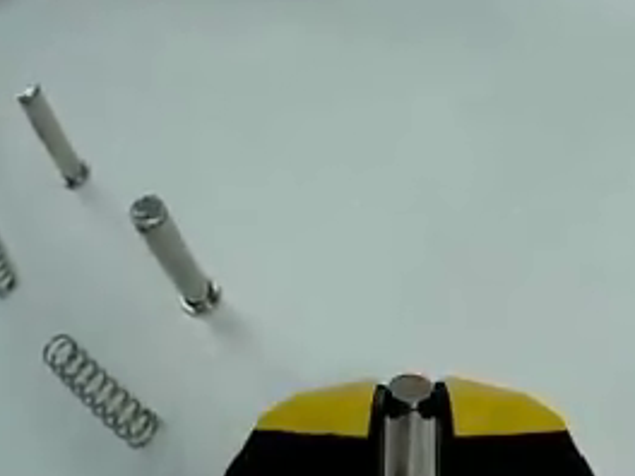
Camera distance of point (x=145, y=457)? No need to be exact. Don't use digits.

sixteen centimetres

From the camera, how far is point (x=248, y=222)? No need to be exact. Don't use digits.

twenty-one centimetres

Distance of point (x=34, y=229) from the lens? No need to be exact. Don't use digits.

twenty-two centimetres

What's the distance to point (x=164, y=419) from the camera position? No need to be exact. Don't use digits.

seventeen centimetres

Give the 3D distance separating point (x=472, y=25) and point (x=246, y=364). No need to be exact. Don't use digits.

twenty-three centimetres

Estimate, in the real 3D scene, the distance from point (x=164, y=419) to point (x=34, y=229). No need to be exact. Don't use digits.

twelve centimetres

Find the distance between point (x=426, y=402) and the camera. No need to be exact. Don't use digits.

eleven centimetres

